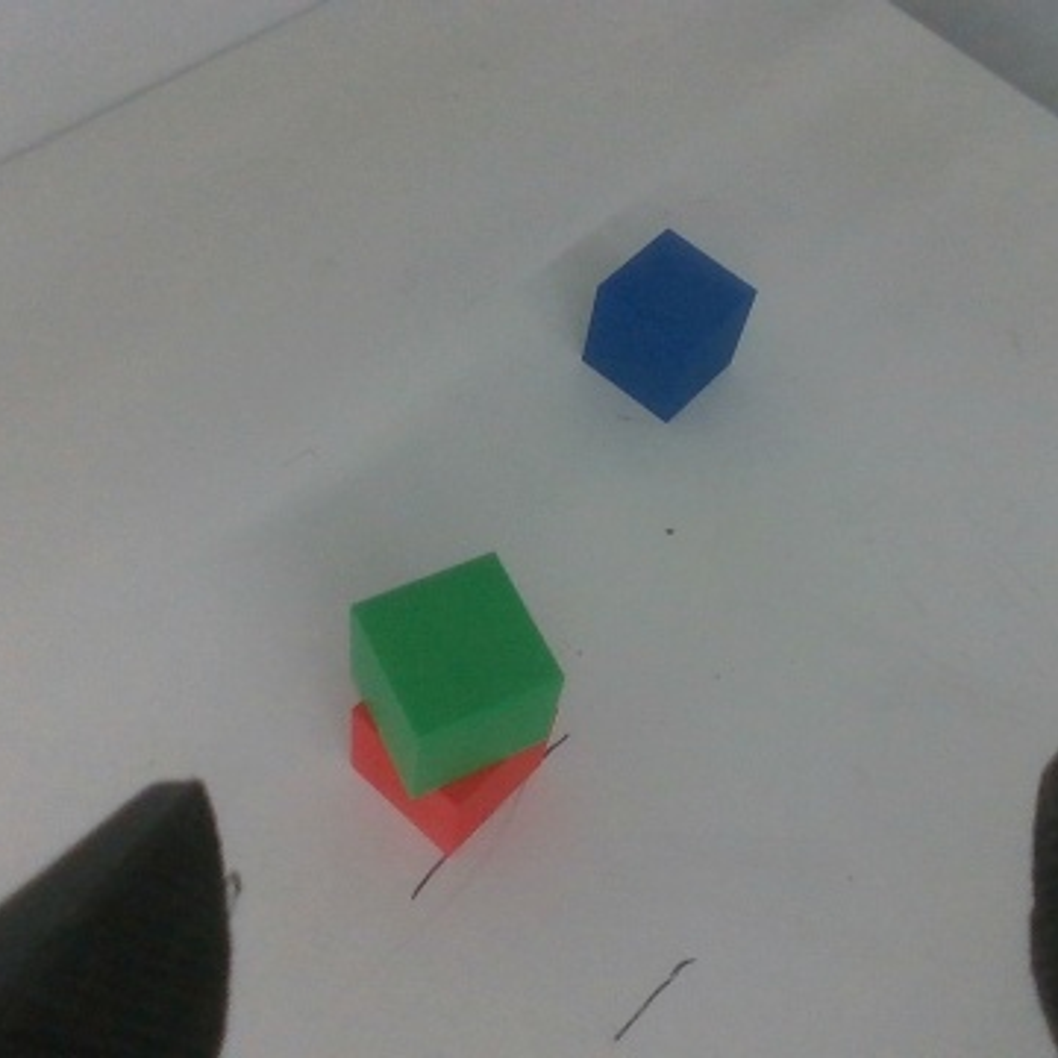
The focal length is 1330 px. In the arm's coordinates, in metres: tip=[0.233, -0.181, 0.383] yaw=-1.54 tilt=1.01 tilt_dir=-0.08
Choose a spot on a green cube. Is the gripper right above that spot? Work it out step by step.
Green cube: pixel (459, 677)
Spot straight below the gripper: below the image
Gap right in the image ≈ -0.007 m
Gap up in the image ≈ 0.159 m
Image right, in the arm's axes = (cos(yaw), sin(yaw)) = (cos(-1.54), sin(-1.54)) = (0.031, -1.000)
Image up, in the arm's axes = (-sin(yaw), cos(yaw)) = (1.000, 0.031)
Move = gap right × image right + gap up × image up = -0.007 × (0.031, -1.000) + 0.159 × (1.000, 0.031) = (0.159, 0.012) m
Target = tip + move = (0.233, -0.181) + (0.159, 0.012) = (0.392, -0.169) m
Distance to move = √(0.159² + 0.012²) = 0.159 m
Lined up (within 0.02 m)? 0.159 ≥ 0.02, so no
